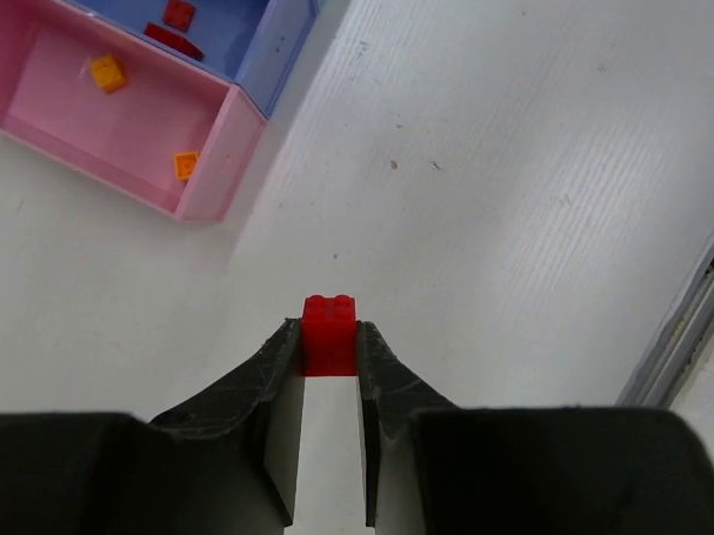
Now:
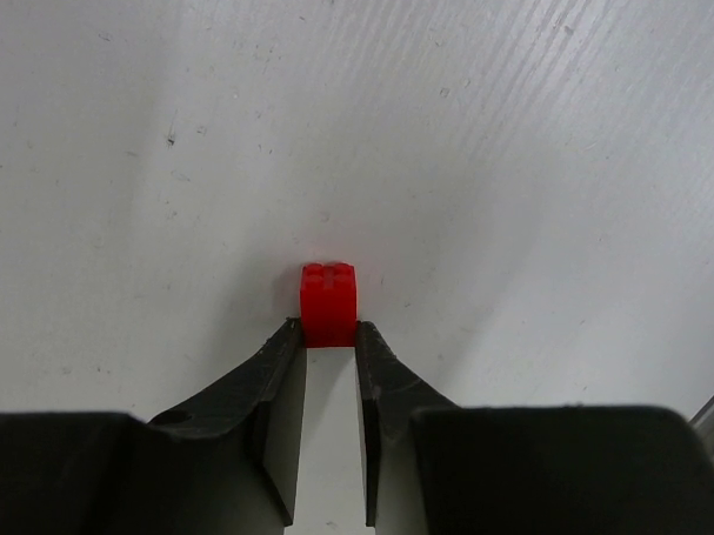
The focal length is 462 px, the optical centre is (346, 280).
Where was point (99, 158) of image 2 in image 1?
[305, 261]
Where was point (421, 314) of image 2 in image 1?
[437, 346]
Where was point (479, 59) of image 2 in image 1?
[460, 233]
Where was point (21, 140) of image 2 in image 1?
[277, 252]
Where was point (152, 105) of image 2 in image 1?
[331, 242]
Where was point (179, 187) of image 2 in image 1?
[334, 275]
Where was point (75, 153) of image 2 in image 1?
[296, 258]
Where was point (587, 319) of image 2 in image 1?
[523, 358]
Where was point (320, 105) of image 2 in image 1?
[396, 247]
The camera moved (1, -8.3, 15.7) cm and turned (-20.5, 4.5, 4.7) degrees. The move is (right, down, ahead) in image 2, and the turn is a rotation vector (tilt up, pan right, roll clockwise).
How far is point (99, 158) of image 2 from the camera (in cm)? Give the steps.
Same point in image 1: (305, 261)
Lens distortion: small
Corrected for the turn = (305, 261) rotated by (20.5, -4.5, -4.7) degrees = (254, 90)
Disparity in x = 254 - 99 = 155 px
Pixels from centre = 254 - 346 = -92 px
Depth = (focal length × move right - pixels from centre × move ahead) / disparity = (462 × 1 - (-92) × 15.7) / 155 = (462 - (-1444.4)) / 155 = 1906.4 / 155 = 12.3 cm
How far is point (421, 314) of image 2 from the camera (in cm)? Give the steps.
Same point in image 1: (437, 346)
Lens distortion: small
Corrected for the turn = (437, 346) rotated by (20.5, -4.5, -4.7) degrees = (399, 173)
Disparity in y = 173 - 314 = -141 px
Pixels from centre = 173 - 280 = -107 px
Depth = (focal length × move down - pixels from centre × move ahead) / disparity = (462 × (-8.3) - (-107) × 15.7) / (-141) = (-3834.6 - (-1679.9)) / (-141) = -2154.7 / (-141) = 15.3 cm
